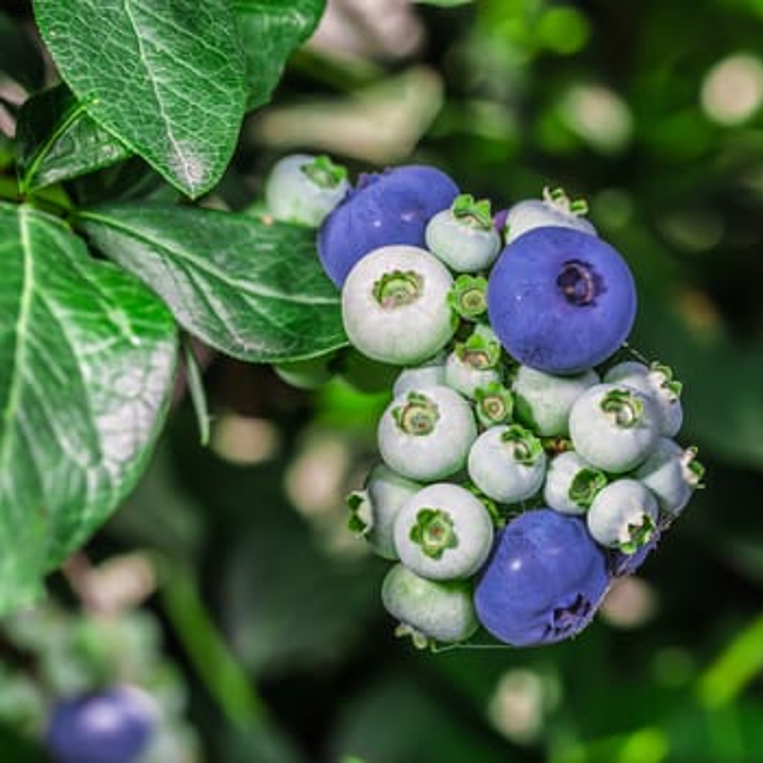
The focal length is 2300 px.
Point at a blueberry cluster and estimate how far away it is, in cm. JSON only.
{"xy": [502, 406], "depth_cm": 24.2}
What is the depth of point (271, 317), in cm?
25.5
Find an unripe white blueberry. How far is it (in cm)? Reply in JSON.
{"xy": [397, 304], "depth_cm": 23.9}
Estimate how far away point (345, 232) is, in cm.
25.3
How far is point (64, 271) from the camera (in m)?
0.24
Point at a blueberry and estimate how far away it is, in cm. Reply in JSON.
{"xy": [561, 299], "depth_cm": 23.4}
